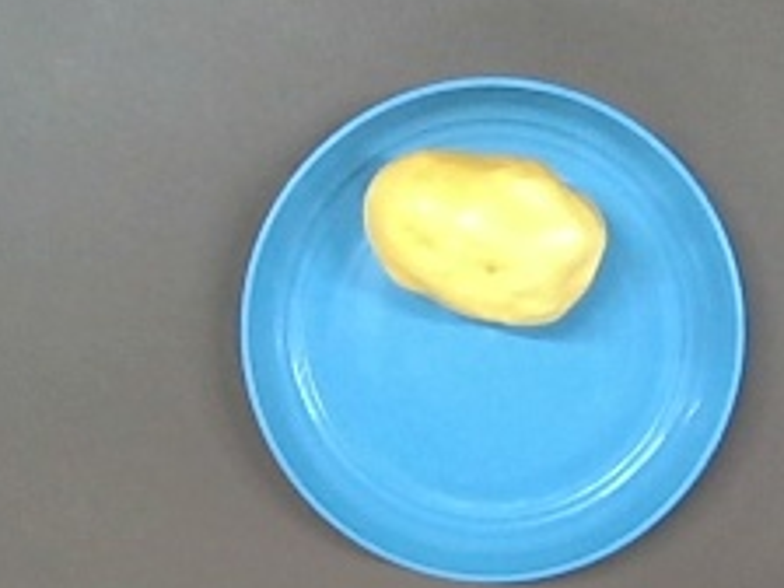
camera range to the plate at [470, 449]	55.4 cm.
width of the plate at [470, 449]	19.8 cm.
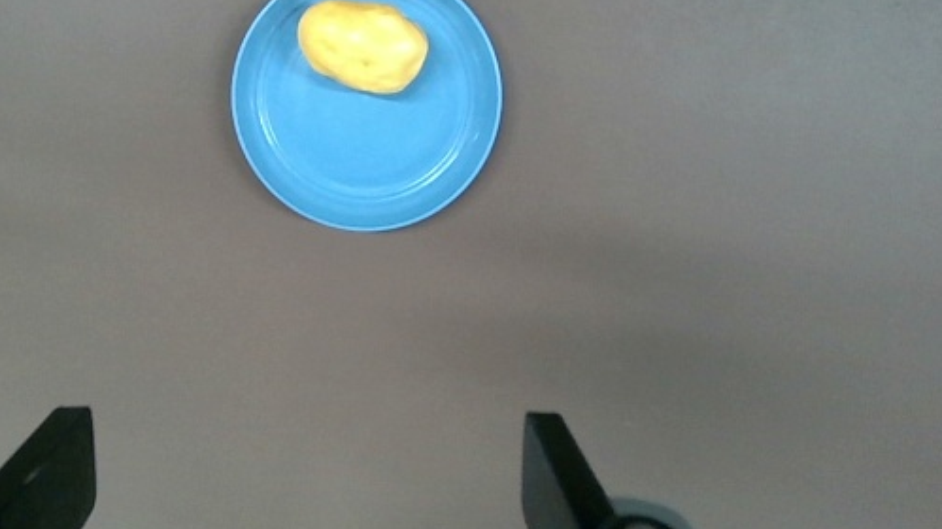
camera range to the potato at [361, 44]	49.6 cm.
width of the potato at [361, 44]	6.0 cm.
